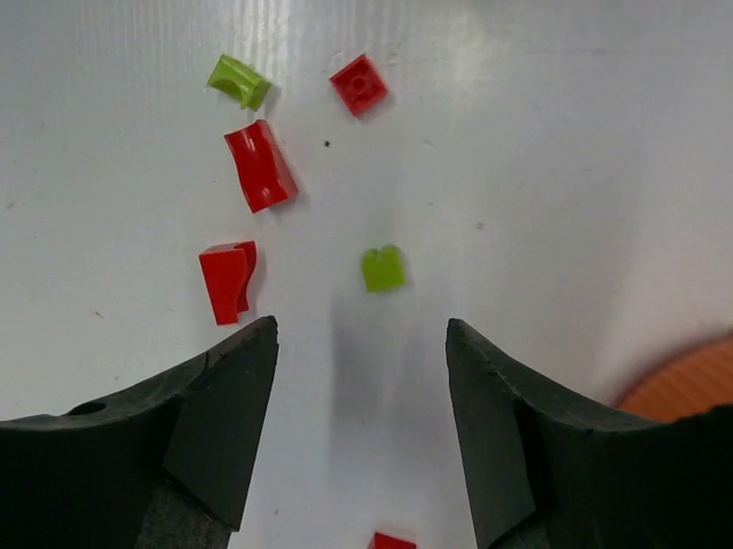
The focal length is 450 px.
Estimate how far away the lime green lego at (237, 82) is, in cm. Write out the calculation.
Real size ≈ 2.0 cm
Endpoints: (214, 69), (264, 98)
Apparent size = √((264 - 214)² + (98 - 69)²) = 58 px
Depth = focal length · real size / apparent size = 450 · 2.0 / 58 = 15.5 cm
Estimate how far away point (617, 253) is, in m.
0.189
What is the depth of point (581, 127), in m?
0.175
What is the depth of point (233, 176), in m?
0.187
